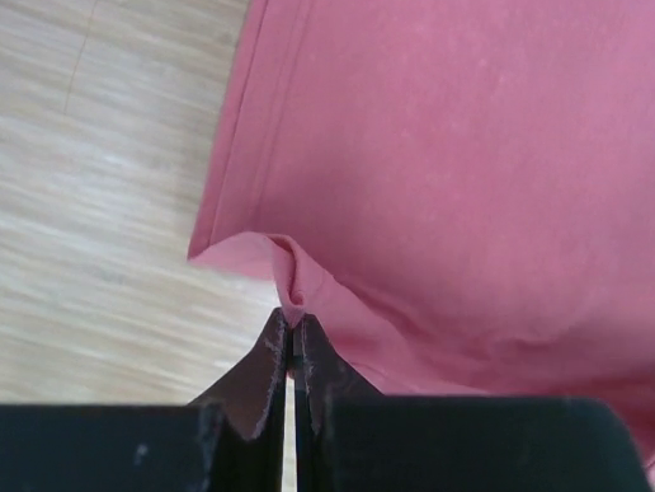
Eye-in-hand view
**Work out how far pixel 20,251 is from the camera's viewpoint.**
26.1 cm

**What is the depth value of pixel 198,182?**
25.7 cm

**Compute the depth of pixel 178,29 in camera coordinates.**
23.4 cm

